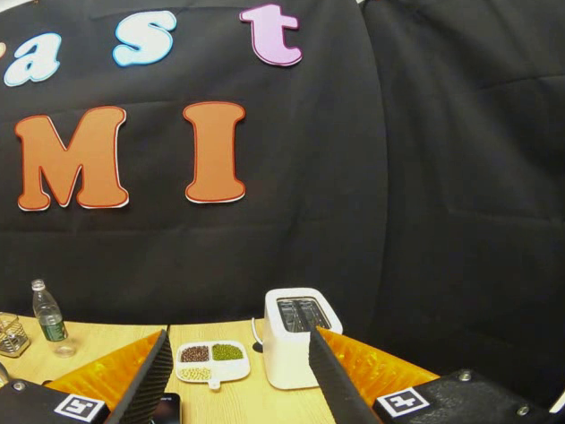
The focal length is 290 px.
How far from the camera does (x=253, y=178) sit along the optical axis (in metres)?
0.749

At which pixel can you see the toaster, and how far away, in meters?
[297, 333], 0.400 meters

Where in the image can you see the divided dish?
(211, 360)

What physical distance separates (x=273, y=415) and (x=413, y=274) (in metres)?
0.605

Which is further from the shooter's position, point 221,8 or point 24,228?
point 221,8

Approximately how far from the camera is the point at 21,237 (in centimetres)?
55.8

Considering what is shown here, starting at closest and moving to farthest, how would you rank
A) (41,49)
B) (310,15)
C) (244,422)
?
(244,422), (41,49), (310,15)

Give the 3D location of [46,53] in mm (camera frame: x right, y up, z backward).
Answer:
(-686, 559, -505)

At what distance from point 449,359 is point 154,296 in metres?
0.897

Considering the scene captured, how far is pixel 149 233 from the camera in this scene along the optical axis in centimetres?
68.3

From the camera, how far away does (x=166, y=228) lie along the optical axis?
2.283ft

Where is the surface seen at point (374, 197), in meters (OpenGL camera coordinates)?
(0.292, 0.049, -0.867)

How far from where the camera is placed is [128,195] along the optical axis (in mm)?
654

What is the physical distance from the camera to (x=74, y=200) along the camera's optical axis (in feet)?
1.994

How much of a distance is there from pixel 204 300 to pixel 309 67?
833mm

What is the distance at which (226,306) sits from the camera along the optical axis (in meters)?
0.770

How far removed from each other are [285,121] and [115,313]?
0.788 metres

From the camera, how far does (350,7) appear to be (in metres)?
0.786

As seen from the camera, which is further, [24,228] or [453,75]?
[453,75]
